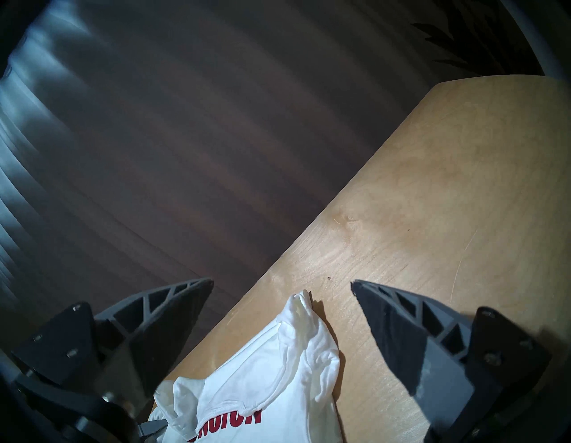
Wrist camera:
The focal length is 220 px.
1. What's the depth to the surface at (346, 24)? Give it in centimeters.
72.0
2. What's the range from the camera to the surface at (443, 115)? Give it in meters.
0.309
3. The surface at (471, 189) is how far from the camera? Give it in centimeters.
20.3
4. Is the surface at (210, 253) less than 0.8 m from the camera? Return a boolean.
False
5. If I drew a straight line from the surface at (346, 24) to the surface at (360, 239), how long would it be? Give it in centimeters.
89.6
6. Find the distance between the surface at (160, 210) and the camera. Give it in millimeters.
984
